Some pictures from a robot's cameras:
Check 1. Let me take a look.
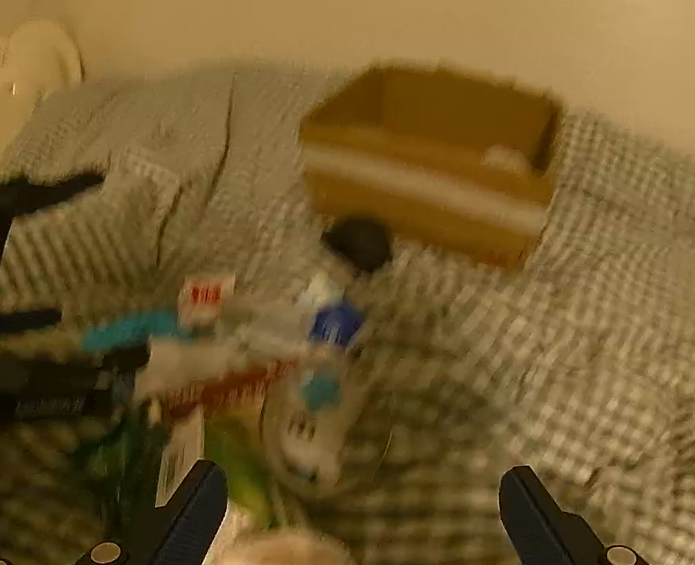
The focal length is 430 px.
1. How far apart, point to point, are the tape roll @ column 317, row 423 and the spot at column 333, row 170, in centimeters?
31
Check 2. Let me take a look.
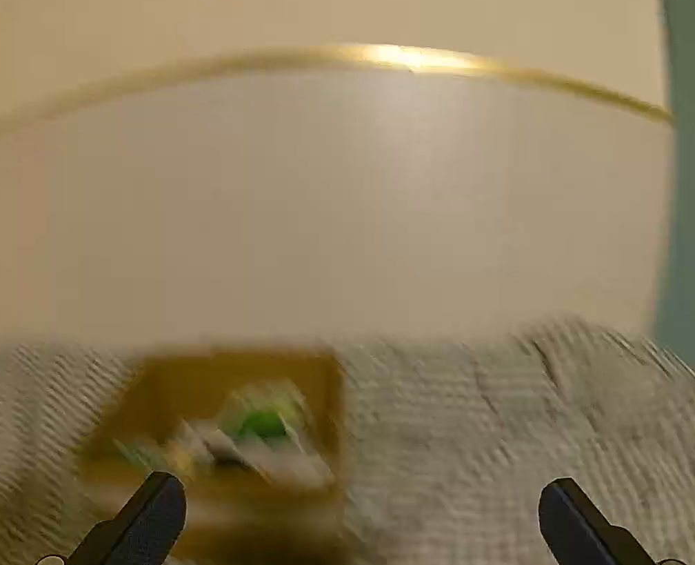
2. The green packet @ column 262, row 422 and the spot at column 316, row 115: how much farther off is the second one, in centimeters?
13
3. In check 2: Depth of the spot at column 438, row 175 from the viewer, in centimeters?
66
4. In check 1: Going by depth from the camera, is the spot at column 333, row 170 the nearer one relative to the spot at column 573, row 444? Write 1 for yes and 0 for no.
0
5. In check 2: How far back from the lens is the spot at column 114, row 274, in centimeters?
72
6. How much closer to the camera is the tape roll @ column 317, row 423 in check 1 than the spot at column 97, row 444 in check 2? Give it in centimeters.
11
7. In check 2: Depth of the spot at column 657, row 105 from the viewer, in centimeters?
59
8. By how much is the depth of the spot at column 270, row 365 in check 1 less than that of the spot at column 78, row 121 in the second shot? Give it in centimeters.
31
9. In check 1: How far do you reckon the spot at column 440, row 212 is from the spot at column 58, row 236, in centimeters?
42
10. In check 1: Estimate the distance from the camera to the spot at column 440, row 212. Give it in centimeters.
46
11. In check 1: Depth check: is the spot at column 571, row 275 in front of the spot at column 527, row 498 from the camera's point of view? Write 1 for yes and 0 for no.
0
